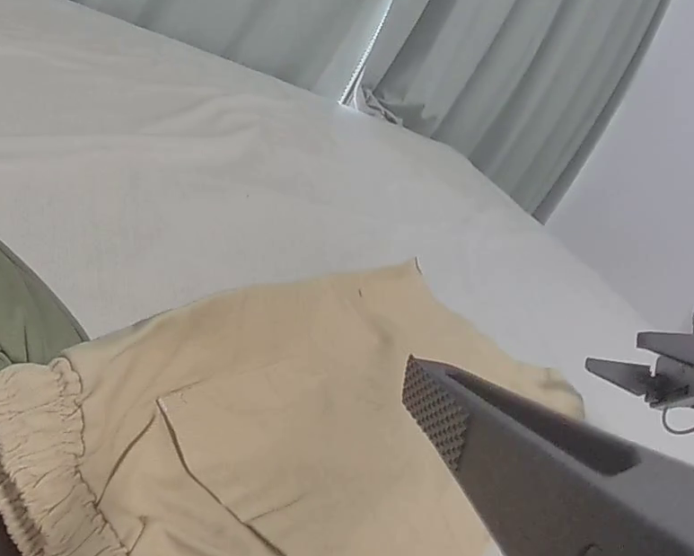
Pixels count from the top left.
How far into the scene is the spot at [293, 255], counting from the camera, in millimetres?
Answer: Around 451 mm
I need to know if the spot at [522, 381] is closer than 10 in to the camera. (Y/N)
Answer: N
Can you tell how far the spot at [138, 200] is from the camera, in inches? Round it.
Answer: Around 14 in
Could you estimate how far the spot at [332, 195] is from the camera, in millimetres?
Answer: Around 646 mm
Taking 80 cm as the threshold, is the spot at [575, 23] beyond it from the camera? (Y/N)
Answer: Y
